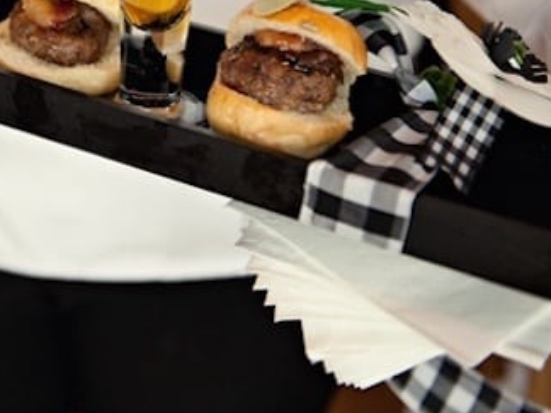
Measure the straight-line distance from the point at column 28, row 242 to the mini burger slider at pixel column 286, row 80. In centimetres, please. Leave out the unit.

23.9

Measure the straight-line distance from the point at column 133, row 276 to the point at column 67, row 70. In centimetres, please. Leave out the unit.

18.3

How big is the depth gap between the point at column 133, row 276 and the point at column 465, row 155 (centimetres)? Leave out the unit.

22.7

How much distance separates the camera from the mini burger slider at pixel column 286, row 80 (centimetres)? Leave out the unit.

76.0

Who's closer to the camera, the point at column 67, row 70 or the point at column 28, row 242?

point at column 67, row 70

